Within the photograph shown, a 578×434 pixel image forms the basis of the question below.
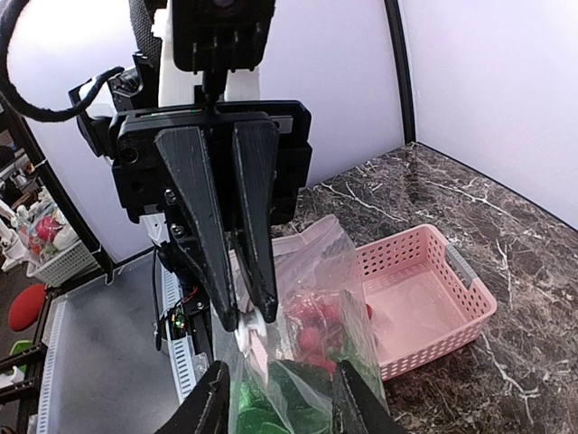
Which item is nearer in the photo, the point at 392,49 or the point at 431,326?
the point at 431,326

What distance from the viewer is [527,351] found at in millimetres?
331

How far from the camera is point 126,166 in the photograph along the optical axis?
0.430 ft

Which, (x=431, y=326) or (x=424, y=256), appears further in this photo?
(x=424, y=256)

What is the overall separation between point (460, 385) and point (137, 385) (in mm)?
537

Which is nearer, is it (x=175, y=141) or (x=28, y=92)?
(x=175, y=141)

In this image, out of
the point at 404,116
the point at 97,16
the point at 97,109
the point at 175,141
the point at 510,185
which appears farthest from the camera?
the point at 404,116

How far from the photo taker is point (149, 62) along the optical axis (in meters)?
0.200

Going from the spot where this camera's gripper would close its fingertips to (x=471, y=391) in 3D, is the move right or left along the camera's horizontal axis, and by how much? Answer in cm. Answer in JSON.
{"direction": "right", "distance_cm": 26.5}

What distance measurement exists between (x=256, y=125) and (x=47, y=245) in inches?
35.33

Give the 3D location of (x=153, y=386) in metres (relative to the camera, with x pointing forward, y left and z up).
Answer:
(0.465, 0.228, -0.301)

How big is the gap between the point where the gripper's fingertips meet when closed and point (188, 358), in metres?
0.483

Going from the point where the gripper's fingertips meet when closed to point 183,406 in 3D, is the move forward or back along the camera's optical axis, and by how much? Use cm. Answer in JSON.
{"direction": "back", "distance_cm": 2.8}

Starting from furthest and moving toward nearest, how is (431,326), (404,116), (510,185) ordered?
(404,116), (510,185), (431,326)

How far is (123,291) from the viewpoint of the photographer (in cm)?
69.9

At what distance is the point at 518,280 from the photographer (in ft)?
1.406

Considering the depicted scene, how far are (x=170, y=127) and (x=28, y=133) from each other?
0.705 meters

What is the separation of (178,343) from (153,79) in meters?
0.480

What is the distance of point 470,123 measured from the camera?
0.682 meters

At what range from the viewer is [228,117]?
13.1 cm

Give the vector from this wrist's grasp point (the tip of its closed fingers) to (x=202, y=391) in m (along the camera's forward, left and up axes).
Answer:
(-0.021, 0.021, 0.005)

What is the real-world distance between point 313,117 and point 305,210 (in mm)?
260

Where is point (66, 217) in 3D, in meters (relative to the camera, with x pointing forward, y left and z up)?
(0.670, 0.554, 0.001)

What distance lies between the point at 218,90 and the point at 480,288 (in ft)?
1.370

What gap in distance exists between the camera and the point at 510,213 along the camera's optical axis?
21.74 inches

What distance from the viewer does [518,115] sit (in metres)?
0.523

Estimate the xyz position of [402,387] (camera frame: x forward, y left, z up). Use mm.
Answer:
(369, -172, -239)
